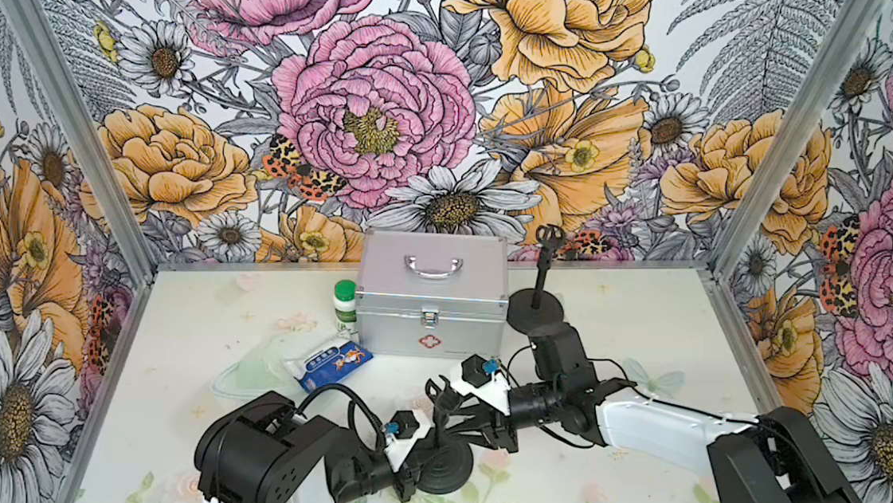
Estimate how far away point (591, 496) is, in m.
0.928
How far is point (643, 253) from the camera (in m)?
1.273
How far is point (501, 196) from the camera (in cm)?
115.3
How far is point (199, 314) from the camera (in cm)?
116.6
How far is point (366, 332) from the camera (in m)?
1.072
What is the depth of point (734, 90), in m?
0.990
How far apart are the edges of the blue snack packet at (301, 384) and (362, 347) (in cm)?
12.1
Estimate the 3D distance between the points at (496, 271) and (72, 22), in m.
0.748
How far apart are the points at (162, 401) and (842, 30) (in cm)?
122.0
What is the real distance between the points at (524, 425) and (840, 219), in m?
0.609
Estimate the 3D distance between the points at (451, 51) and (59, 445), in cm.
88.3
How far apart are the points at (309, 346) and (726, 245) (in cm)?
85.3
